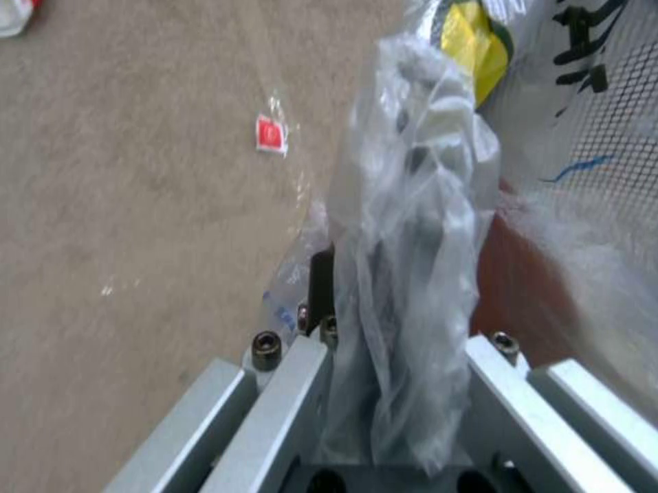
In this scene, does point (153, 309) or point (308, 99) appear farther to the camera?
point (308, 99)

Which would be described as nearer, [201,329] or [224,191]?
[201,329]

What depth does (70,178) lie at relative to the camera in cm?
45.9

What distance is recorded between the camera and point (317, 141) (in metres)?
0.598

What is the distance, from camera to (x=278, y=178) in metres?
0.550

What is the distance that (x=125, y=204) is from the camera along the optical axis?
1.538 feet

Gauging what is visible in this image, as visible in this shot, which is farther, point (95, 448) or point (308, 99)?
point (308, 99)

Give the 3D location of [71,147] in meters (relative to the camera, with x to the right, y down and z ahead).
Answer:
(-0.363, -0.104, 0.474)

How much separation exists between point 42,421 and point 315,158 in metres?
0.444

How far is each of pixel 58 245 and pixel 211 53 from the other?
1.100 feet

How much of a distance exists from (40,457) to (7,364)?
8.8 centimetres

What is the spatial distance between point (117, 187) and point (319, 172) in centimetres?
30.2

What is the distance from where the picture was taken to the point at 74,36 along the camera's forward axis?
0.533 m

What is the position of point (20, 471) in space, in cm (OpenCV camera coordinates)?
(-31.9, 17.5, 35.0)

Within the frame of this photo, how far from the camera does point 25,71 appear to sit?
49.1 centimetres

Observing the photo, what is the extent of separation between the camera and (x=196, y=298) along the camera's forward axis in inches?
17.88

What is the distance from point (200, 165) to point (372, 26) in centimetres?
45.8

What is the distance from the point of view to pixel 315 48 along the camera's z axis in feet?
2.206

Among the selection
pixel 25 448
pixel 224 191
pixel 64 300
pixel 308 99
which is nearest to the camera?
pixel 25 448

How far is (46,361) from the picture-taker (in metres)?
0.385

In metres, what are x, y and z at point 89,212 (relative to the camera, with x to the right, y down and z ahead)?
(-0.322, -0.034, 0.452)

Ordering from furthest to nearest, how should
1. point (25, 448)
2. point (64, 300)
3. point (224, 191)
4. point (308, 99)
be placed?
point (308, 99) > point (224, 191) > point (64, 300) > point (25, 448)

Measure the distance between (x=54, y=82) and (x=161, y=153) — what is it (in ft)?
0.570
